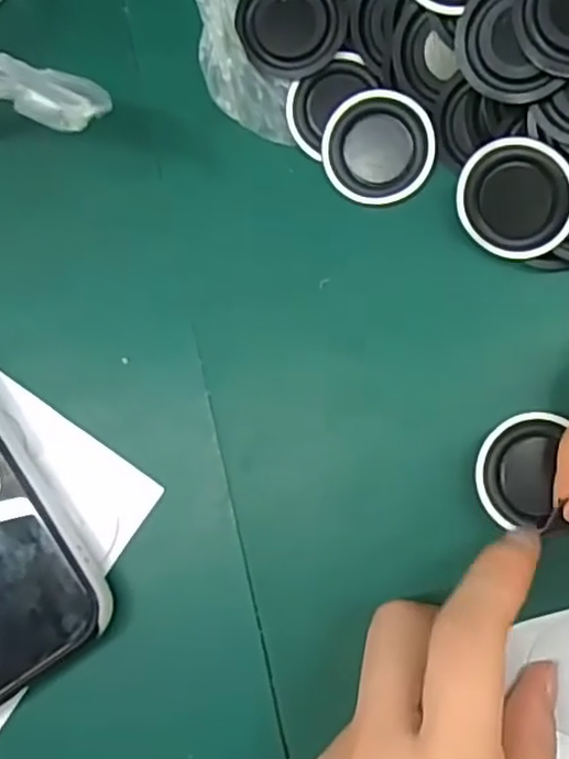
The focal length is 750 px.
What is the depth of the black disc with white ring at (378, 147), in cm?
26.2
